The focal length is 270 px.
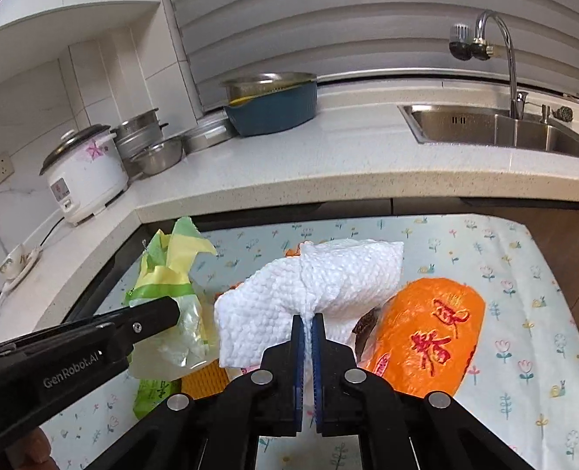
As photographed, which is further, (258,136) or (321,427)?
(258,136)

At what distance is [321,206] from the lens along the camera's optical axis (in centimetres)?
40.4

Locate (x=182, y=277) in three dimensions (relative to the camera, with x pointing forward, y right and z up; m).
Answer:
(0.165, -0.070, -0.026)

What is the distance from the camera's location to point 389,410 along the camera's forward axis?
57mm

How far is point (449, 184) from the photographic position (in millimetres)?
318

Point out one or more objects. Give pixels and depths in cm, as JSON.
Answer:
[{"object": "blue bowl", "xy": [272, 113], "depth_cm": 63.9}, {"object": "metal strainer", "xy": [268, 83], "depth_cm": 59.4}, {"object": "white paper towel", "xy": [307, 287], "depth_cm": 11.9}, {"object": "white rice cooker", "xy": [85, 174], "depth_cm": 53.9}, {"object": "pale stone counter", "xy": [350, 170], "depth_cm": 36.5}, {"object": "sink", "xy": [503, 131], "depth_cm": 59.2}]

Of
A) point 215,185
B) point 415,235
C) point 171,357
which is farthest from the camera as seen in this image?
point 215,185

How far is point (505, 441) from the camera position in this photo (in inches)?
3.96

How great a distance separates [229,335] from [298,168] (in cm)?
33.9

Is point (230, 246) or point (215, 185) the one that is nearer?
point (230, 246)

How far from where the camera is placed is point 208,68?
87.2cm

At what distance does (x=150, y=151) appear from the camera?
0.698 metres

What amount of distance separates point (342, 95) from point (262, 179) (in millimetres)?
566

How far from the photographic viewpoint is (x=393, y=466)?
3.9cm

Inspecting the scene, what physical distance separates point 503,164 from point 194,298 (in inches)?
16.60

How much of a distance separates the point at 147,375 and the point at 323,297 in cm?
12.3

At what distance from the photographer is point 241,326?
0.381 ft

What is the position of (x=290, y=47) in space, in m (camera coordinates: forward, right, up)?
(0.766, -0.008, 0.649)
